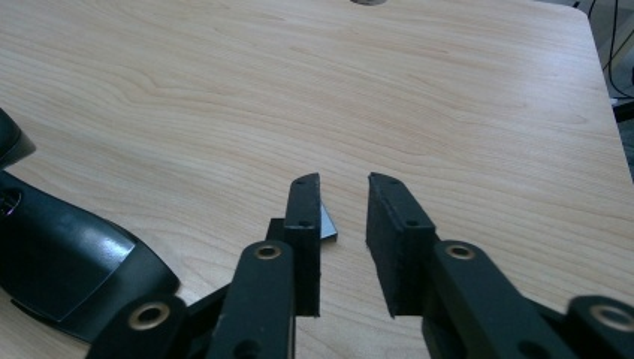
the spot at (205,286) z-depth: 0.16 metres.
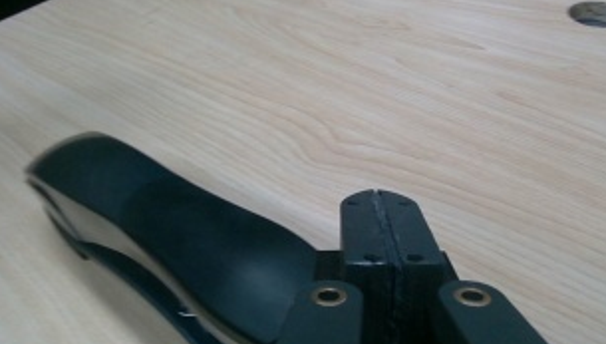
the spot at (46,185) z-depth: 0.23 metres.
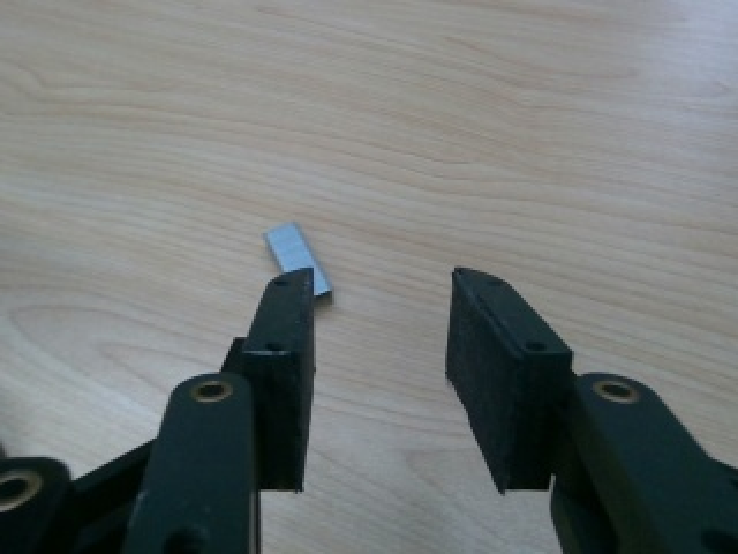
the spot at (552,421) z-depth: 0.08 metres.
